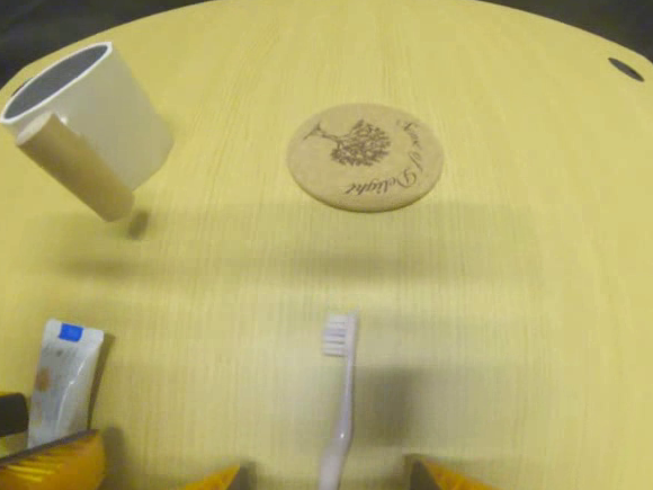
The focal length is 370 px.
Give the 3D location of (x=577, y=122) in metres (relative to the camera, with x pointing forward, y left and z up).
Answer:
(0.226, -0.196, 0.125)

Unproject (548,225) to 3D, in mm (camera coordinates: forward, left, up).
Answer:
(183, -128, 19)

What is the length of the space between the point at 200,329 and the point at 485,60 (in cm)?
32.6

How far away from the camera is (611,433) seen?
0.412 feet

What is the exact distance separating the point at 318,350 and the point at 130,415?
108 mm

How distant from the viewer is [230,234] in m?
0.190

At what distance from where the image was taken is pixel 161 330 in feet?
0.552

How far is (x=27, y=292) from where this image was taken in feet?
0.609

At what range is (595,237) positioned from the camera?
17.9cm

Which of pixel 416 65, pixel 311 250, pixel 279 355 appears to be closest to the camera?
pixel 279 355

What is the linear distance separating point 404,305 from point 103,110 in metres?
0.195

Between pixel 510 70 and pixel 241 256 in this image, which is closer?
pixel 241 256

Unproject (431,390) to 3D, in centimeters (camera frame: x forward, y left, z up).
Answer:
(14.8, -4.9, -7.3)

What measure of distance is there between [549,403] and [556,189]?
0.145 meters

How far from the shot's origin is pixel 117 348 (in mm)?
165

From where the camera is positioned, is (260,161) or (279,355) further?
(260,161)

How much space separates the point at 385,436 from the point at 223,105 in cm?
25.8

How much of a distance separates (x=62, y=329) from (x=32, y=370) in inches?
2.10

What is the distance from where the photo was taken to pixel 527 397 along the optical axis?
142 mm

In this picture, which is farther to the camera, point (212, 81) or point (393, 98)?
point (212, 81)

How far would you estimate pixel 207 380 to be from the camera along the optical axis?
0.510 feet

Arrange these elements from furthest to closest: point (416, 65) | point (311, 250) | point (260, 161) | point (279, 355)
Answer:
1. point (416, 65)
2. point (260, 161)
3. point (311, 250)
4. point (279, 355)

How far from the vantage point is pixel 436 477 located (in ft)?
0.359
